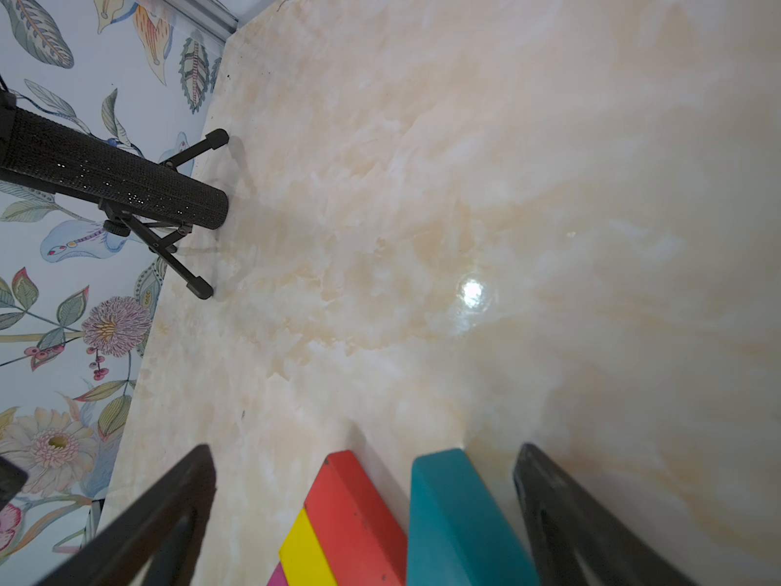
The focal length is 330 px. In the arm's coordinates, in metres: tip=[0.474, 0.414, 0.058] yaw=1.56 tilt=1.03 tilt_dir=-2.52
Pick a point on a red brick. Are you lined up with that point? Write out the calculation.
Red brick: at (353, 512)
Spot straight below the gripper: (444, 451)
Gap right in the picture ≈ -0.033 m
Gap up in the picture ≈ -0.022 m
Picture right, in the arm's axes = (cos(yaw), sin(yaw)) = (cos(1.56), sin(1.56)) = (0.011, 1.000)
Picture up, in the arm's axes = (-sin(yaw), cos(yaw)) = (-1.000, 0.011)
Move = gap right × picture right + gap up × picture up = -0.033 × (0.011, 1.000) + (-0.022) × (-1.000, 0.011) = (0.022, -0.033) m
Goal = tip + move = (0.474, 0.414) + (0.022, -0.033) = (0.496, 0.381) m
Distance to move = √(0.022² + (-0.033)²) = 0.040 m
Lined up (within 0.02 m)? 0.040 ≥ 0.02, so no
